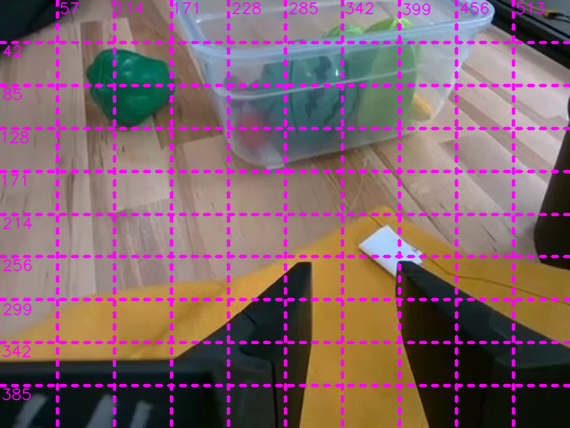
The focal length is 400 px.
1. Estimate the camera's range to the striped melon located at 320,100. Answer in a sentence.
Relative to the camera, the striped melon located at 320,100 sits at a depth of 22.2 centimetres.
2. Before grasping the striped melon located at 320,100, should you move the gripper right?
no
